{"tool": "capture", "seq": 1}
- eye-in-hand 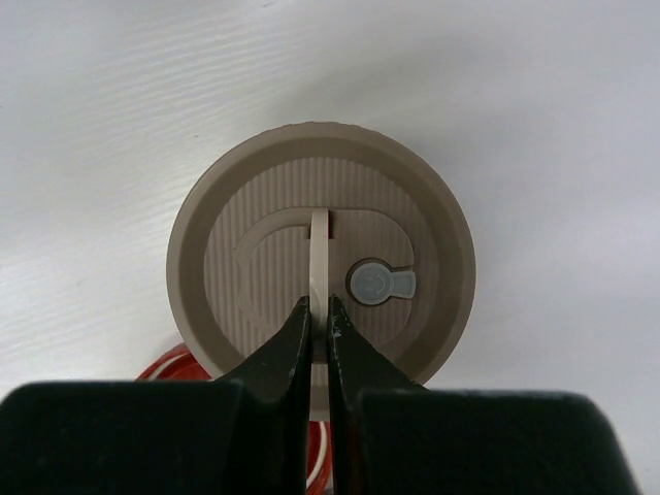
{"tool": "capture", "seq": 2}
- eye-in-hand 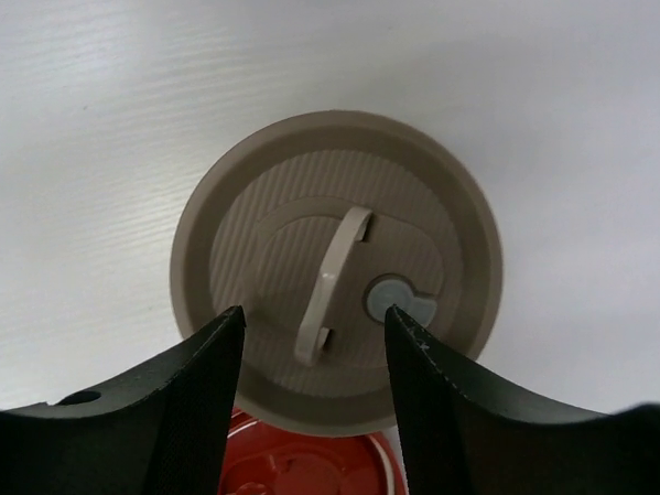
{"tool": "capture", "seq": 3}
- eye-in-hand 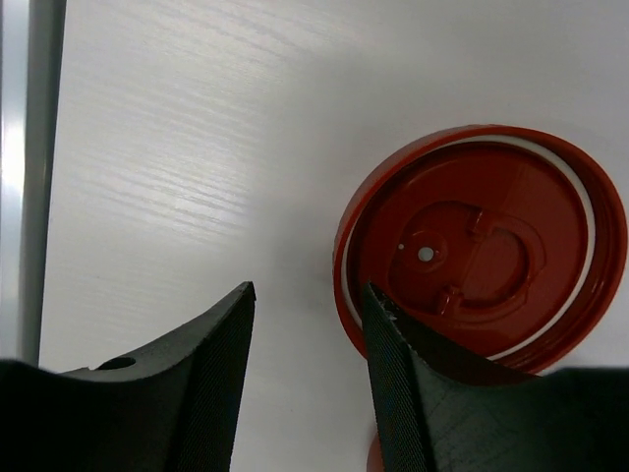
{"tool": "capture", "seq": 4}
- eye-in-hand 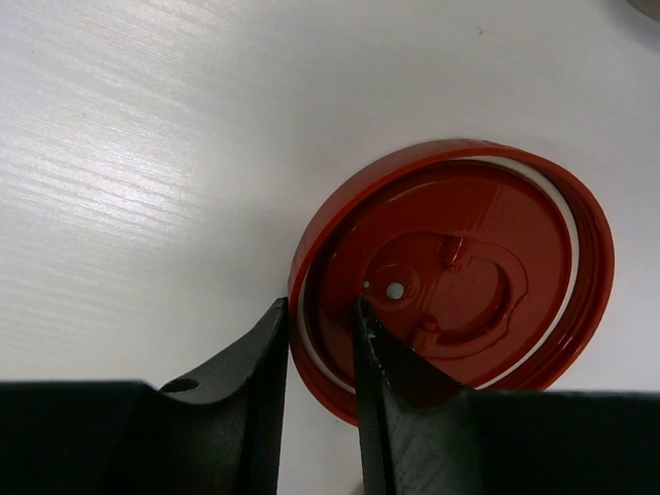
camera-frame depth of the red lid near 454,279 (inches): 5.7
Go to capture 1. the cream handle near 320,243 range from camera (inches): 5.3
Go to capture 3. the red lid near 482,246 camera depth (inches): 6.3
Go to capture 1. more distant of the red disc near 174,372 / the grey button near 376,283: red disc
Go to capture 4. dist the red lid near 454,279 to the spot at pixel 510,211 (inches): 1.2
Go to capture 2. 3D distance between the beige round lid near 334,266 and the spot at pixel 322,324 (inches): 0.8
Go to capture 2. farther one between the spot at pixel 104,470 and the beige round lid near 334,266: beige round lid near 334,266
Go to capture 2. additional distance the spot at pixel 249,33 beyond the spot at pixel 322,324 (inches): 2.0
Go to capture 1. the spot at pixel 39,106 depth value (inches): 8.0
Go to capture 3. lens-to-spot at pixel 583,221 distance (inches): 6.1
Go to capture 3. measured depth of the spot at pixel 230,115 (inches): 5.8
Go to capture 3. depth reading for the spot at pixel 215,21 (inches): 5.3
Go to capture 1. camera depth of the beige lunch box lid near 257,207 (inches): 5.9
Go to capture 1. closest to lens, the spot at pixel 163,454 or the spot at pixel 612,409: spot at pixel 163,454
